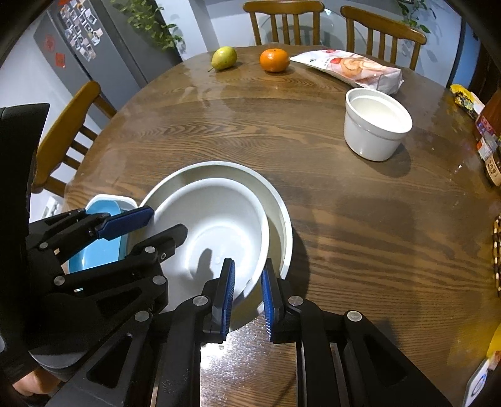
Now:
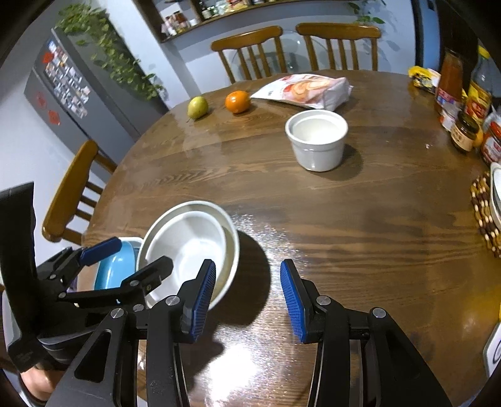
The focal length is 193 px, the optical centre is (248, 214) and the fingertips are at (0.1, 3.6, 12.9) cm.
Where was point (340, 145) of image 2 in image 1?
[401, 138]
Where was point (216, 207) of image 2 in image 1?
[252, 172]
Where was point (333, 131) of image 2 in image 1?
[392, 119]
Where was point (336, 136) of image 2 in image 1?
[396, 126]
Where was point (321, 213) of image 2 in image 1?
[366, 207]
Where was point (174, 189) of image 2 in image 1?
[183, 142]
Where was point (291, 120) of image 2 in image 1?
[351, 93]
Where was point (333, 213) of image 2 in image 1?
[380, 211]
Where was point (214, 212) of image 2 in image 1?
[249, 180]
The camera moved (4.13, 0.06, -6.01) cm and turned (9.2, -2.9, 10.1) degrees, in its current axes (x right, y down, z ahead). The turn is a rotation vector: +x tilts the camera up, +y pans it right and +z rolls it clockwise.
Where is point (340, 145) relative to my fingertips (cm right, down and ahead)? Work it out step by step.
Same point in image 1: (401, 138)
Lens distortion: too large to triangulate
Depth by eye: about 21.4 cm
Right of the camera: about 11.6 cm
Down from the camera: about -8.7 cm
Offset = (right, down, depth) - fingertips = (11.6, -8.7, 21.4) - (0.1, 3.6, 12.9) = (11.5, -12.3, 8.5) cm
Between the fingers? no
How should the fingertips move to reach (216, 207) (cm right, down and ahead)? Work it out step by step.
Same point in image 1: (252, 172)
Lens distortion: small
Without the rotation = (252, 172) rotated by (-9.2, 2.9, -10.1) degrees = (257, 203)
Parallax in x = 257 - 216 = 41 px
Pixels from centre = 257 - 248 = 9 px
Depth = (focal length * move right - pixels from centre * move ahead) / parallax = (193 * 4.13 - 9 * (-6.01)) / 41 = (797.09 - (-54.09)) / 41 = 851.18 / 41 = 20.8 cm
Right of the camera = (x - centre x) * depth / focal length = (216 - 248) * 20.8 / 193 = -3.4 cm
Down from the camera = (y - centre y) * depth / focal length = (207 - 214) * 20.8 / 193 = -0.8 cm
Offset = (right, down, depth) - fingertips = (-3.4, -0.8, 20.8) - (0.1, 3.6, 12.9) = (-3.5, -4.4, 7.9) cm
Between the fingers? no
